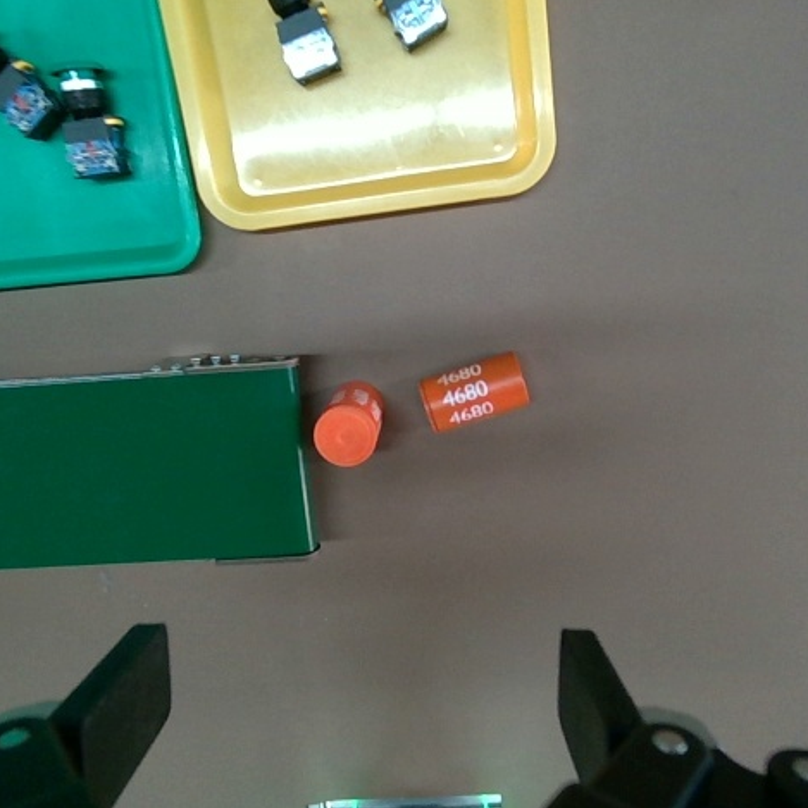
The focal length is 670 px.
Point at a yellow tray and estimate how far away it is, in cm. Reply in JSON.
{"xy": [450, 123], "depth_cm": 50.2}
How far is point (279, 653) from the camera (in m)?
0.63
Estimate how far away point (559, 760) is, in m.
0.66
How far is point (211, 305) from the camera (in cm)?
54.5
